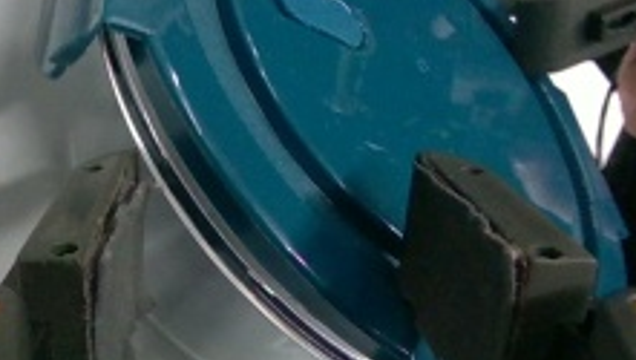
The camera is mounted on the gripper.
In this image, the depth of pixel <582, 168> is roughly 17.5 centimeters.
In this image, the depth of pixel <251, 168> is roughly 9.0 centimeters.
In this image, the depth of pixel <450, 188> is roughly 9.0 centimeters.
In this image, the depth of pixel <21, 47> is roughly 15.7 centimeters.
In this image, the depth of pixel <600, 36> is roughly 18.9 centimeters.
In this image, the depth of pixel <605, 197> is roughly 17.6 centimeters.
